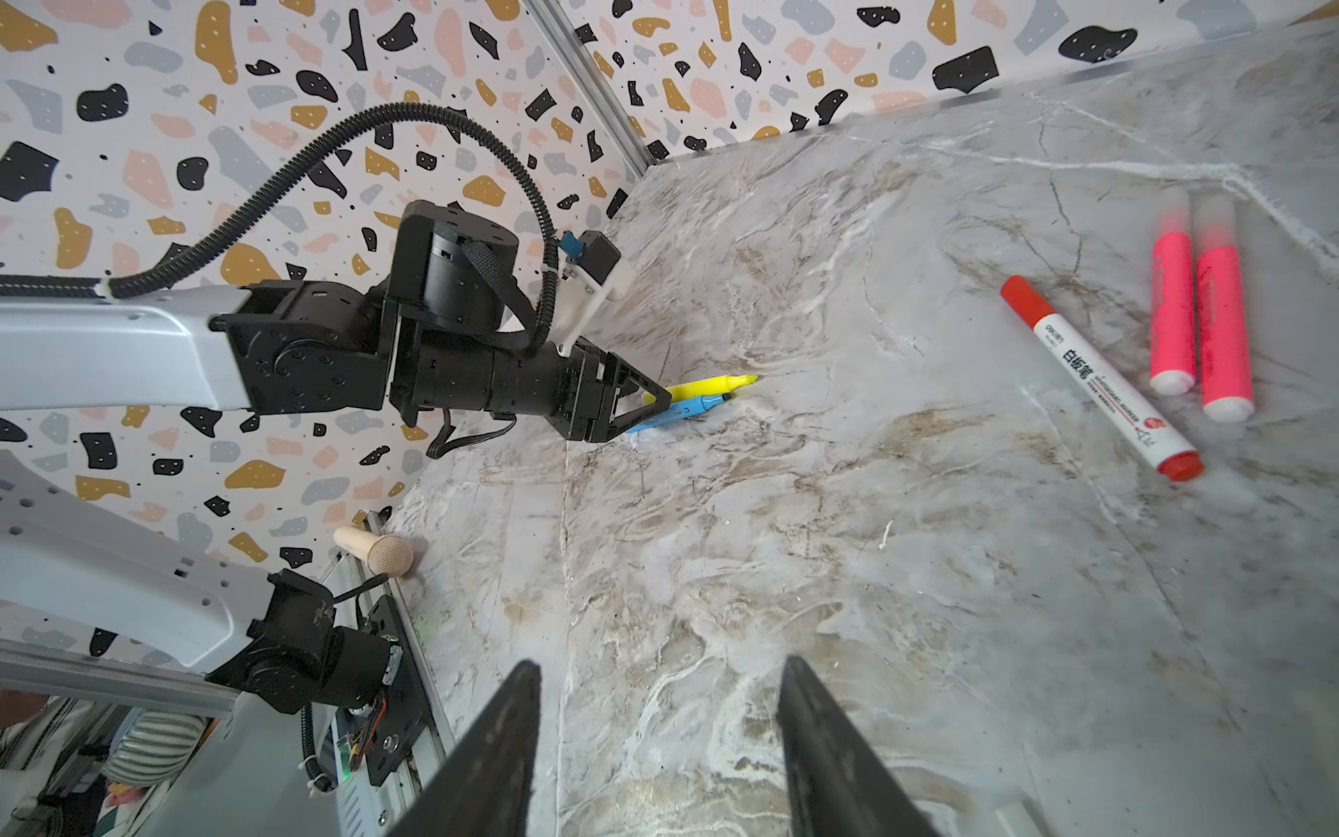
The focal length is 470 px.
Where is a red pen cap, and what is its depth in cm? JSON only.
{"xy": [1020, 294], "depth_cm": 30.1}
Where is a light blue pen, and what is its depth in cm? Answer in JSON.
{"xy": [690, 408], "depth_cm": 42.5}
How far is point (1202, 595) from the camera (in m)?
0.200
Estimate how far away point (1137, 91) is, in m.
0.347
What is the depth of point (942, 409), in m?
0.306
